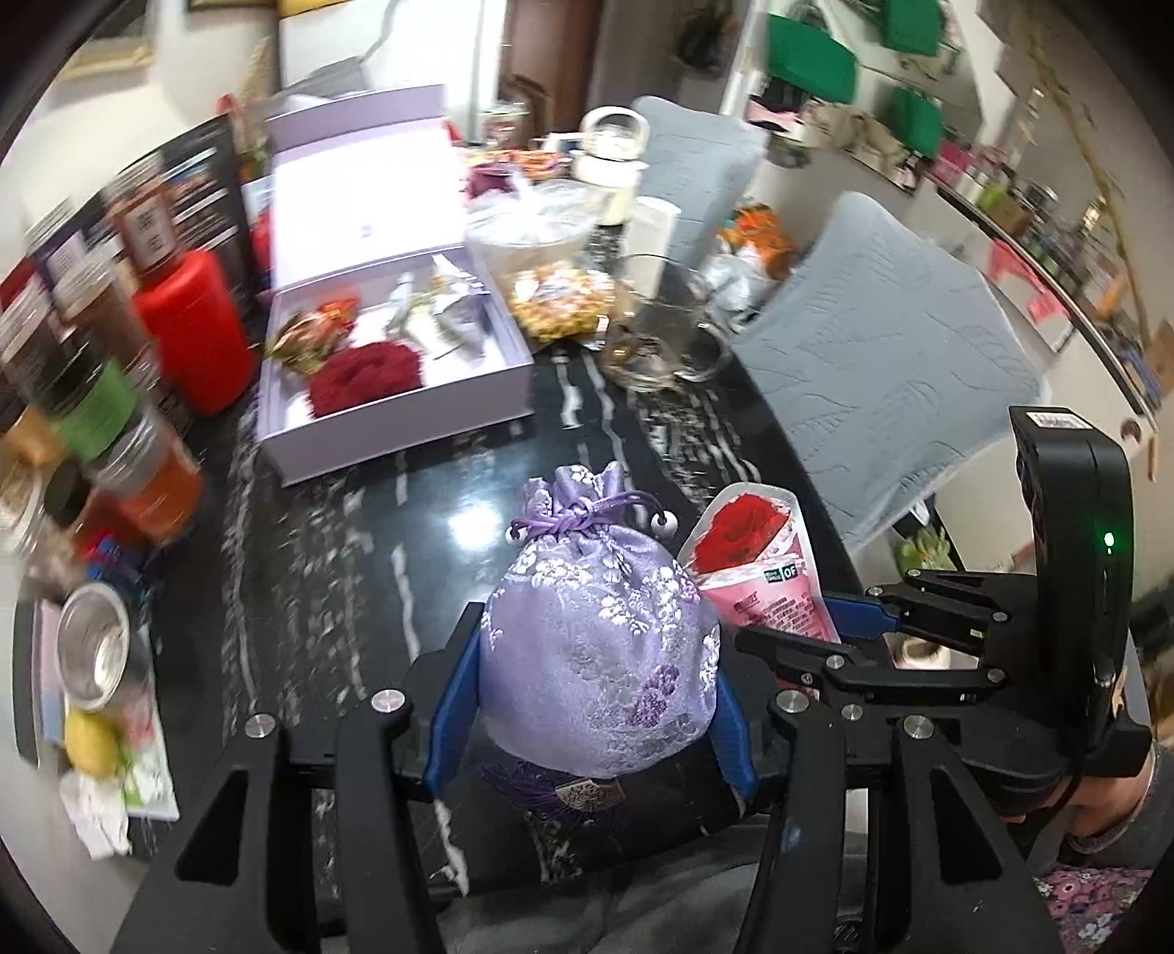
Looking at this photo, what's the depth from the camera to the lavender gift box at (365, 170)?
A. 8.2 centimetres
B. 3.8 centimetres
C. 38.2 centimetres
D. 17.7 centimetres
C
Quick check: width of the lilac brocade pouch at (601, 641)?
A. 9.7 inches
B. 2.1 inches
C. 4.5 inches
B
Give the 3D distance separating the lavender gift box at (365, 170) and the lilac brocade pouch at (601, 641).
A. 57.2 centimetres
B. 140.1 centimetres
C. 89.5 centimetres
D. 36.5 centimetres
A
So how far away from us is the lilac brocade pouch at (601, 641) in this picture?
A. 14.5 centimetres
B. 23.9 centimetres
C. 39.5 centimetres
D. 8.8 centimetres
D
